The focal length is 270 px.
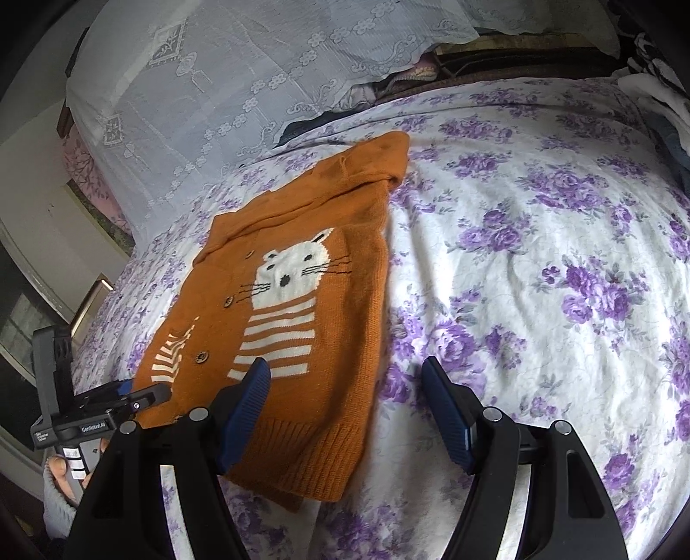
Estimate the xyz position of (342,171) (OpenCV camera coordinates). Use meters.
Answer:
(-0.006, -0.147, 0.295)

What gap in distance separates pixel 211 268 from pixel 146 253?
788 mm

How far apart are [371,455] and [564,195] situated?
204 mm

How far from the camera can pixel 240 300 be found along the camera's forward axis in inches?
8.56

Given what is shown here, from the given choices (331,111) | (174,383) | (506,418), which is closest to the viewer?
(506,418)

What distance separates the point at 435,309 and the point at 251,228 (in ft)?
0.857

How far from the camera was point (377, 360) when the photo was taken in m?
0.125

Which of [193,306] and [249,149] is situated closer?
[193,306]

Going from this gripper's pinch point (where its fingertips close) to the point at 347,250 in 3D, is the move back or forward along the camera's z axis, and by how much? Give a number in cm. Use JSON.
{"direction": "forward", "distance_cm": 6.1}

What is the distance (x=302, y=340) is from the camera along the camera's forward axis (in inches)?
6.16

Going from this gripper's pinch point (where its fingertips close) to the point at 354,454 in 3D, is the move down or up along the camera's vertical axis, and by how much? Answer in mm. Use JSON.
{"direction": "down", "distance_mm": 33}

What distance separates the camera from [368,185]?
239 millimetres

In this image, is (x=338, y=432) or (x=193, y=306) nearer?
(x=338, y=432)

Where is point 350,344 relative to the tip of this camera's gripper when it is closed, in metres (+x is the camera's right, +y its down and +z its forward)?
(0.001, -0.009, 0.011)

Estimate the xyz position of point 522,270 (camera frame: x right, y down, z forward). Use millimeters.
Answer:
(93, -12, 119)

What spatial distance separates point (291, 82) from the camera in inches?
20.68

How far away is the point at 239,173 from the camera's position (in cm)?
58.9

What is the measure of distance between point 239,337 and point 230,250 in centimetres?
16.9

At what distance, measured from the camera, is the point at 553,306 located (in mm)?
98

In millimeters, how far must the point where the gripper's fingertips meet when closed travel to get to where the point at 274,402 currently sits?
47

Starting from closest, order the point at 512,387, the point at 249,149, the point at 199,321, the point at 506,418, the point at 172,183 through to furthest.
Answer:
the point at 506,418 → the point at 512,387 → the point at 199,321 → the point at 249,149 → the point at 172,183

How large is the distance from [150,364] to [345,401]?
10.07 inches

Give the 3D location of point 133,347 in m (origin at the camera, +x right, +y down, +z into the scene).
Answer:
(-0.306, 0.078, 0.285)

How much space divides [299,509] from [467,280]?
0.147 m

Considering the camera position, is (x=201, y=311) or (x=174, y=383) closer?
(x=174, y=383)

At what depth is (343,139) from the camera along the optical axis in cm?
39.2

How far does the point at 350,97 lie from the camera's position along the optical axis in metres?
0.525
